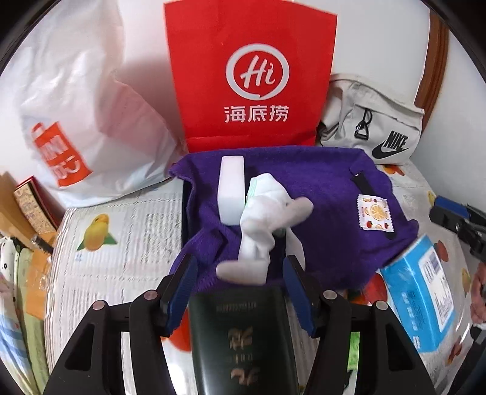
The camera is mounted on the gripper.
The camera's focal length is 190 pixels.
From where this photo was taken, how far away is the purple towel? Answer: It's roughly 21.5 cm from the lens.
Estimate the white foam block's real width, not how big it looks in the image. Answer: 3.0 cm or so.
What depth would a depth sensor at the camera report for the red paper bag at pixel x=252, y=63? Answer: It's roughly 18.4 cm from the lens.
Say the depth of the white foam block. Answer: Maybe 22.1 cm.
